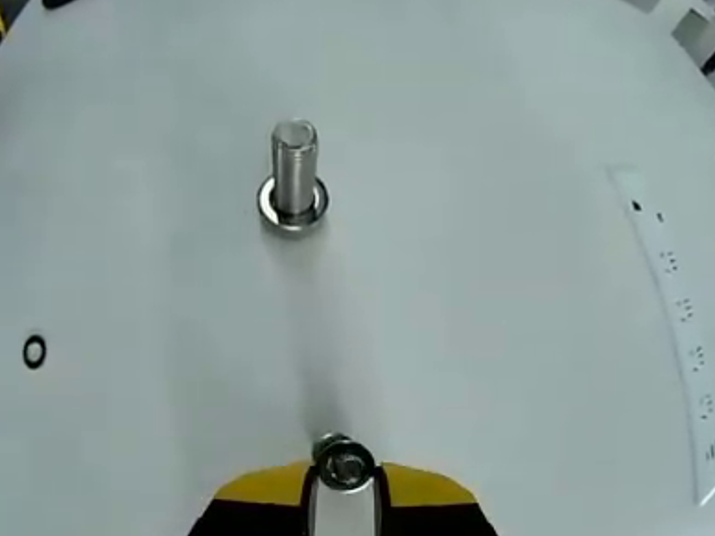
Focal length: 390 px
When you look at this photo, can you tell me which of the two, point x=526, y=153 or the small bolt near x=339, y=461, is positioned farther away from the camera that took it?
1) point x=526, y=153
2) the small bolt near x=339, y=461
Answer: 1
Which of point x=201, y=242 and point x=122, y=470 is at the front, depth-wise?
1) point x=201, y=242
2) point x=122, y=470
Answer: 2
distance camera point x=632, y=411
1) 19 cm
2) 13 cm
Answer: 1
